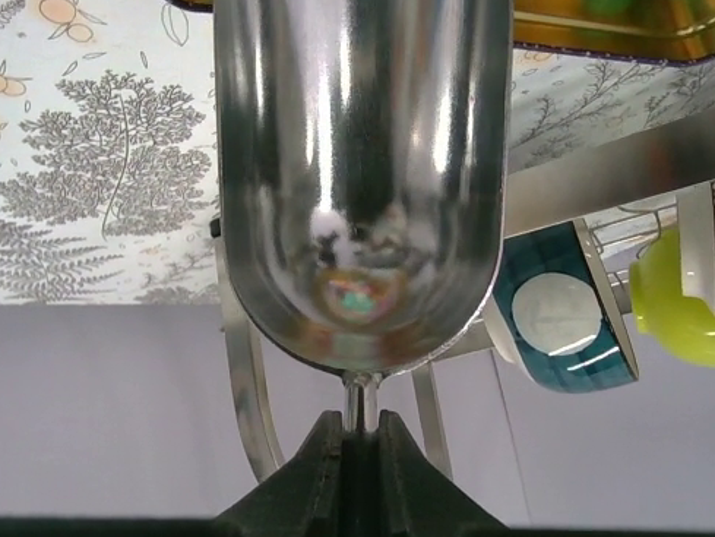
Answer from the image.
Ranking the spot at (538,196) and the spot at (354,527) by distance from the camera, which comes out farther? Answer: the spot at (538,196)
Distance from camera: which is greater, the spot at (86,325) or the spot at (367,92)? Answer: the spot at (86,325)
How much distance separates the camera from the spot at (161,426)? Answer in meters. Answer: 0.508 m
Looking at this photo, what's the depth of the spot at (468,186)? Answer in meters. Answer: 0.098 m
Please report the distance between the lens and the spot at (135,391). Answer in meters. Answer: 0.506 m
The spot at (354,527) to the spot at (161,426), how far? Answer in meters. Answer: 0.465 m
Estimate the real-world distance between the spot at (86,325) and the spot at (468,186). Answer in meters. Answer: 0.484 m
